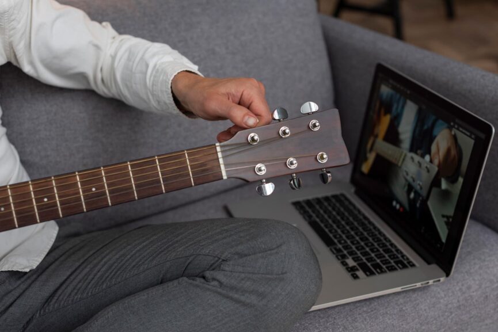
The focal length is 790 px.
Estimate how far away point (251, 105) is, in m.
0.96
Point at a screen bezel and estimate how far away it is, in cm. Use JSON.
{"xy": [468, 180], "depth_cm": 102.2}
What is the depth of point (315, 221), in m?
1.20
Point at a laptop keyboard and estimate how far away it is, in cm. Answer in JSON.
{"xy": [352, 236], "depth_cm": 115.0}
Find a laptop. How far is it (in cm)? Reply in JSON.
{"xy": [391, 195], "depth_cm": 118.0}
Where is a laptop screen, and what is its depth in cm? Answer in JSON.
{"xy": [417, 160], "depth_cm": 111.5}
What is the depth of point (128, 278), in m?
0.97
